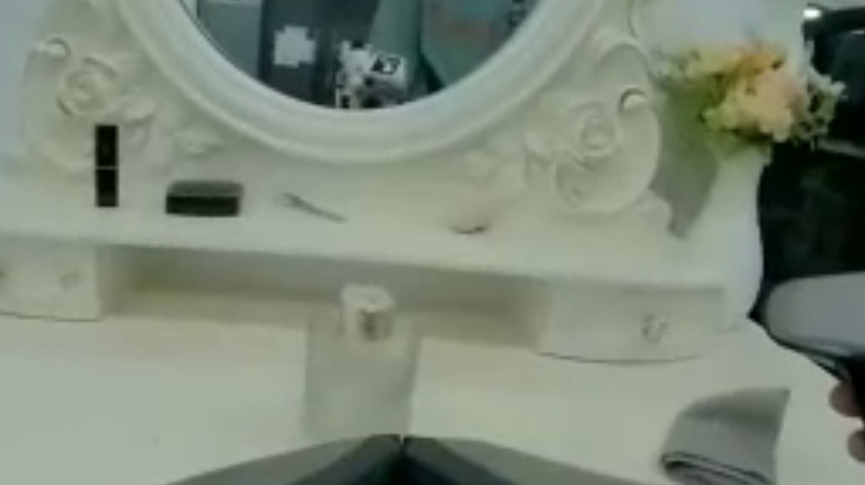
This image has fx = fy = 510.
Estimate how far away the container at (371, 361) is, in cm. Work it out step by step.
Actual size ≈ 6.0 cm
Edge pixels: (308, 360), (416, 368)
Apparent size = √((416 − 308)² + (368 − 360)²) = 108 px
Distance from the camera = focal length × actual size / apparent size = 510 × 6.0 / 108 = 28.3 cm
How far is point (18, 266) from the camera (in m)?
0.356
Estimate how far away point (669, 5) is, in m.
0.481
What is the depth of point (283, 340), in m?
0.394
